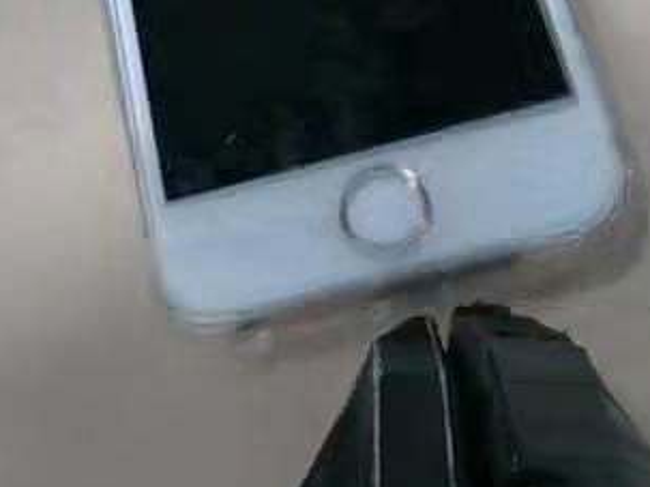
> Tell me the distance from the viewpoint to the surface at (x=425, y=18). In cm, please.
10.9 cm
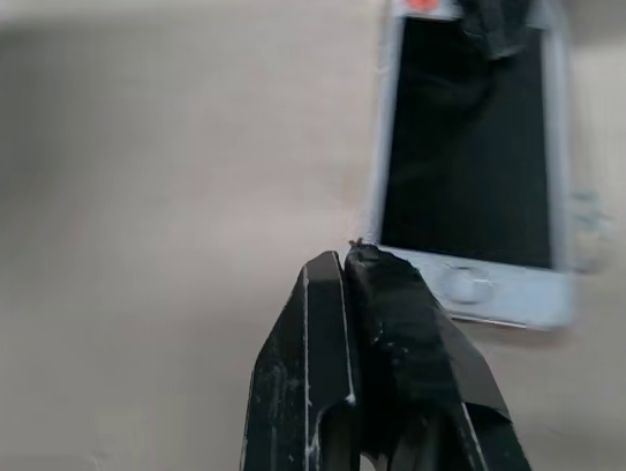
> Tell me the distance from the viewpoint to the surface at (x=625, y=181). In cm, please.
13.7 cm
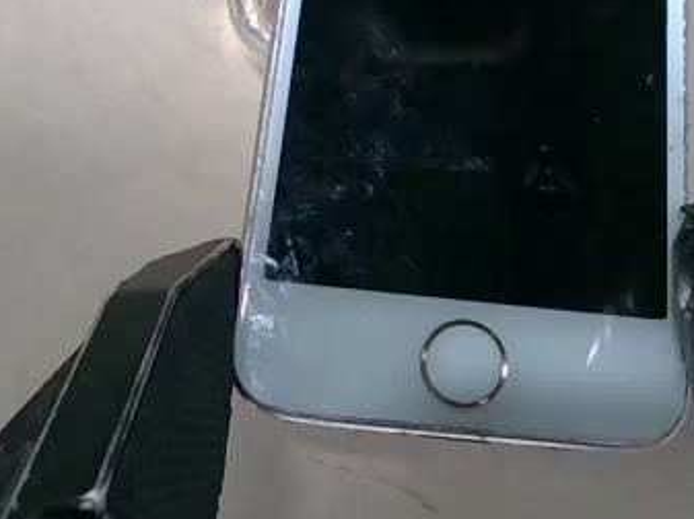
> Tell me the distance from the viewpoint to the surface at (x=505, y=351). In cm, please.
9.6 cm
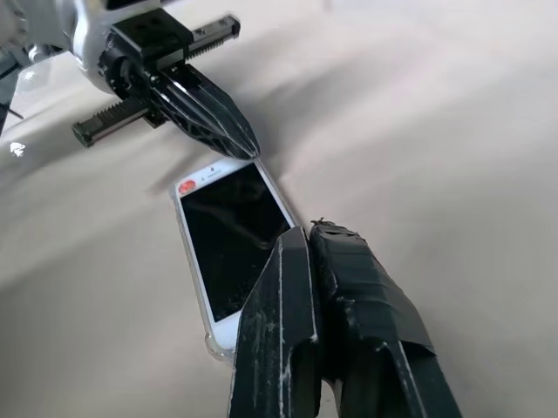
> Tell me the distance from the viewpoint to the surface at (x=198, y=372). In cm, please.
14.3 cm
